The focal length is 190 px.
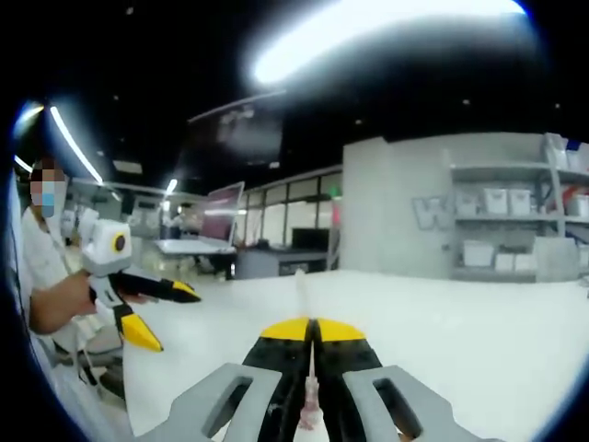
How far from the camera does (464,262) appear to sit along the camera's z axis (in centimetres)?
168.8

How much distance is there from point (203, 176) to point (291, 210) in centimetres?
390.3

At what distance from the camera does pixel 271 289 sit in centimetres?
69.1

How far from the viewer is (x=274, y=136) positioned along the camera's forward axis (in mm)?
659

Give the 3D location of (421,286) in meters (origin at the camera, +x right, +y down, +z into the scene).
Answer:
(0.530, 0.269, 0.757)

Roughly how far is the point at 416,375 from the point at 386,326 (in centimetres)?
19.8

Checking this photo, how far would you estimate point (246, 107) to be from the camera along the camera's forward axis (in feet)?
2.288

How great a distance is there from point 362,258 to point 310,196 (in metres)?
2.034

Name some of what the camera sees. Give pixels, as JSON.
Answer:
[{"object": "person", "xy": [41, 276]}]

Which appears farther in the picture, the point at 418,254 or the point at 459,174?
the point at 418,254

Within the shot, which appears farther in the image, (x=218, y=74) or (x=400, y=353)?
(x=218, y=74)

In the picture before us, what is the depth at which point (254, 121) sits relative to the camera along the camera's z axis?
2.247 ft

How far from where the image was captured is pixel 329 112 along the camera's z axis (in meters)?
2.731

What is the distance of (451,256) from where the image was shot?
6.212 ft

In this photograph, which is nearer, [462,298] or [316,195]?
[462,298]

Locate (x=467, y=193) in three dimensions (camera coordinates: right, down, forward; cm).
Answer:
(197.4, -42.5, 177.4)

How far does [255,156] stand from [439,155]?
261.9 centimetres

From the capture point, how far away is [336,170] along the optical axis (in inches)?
151.74
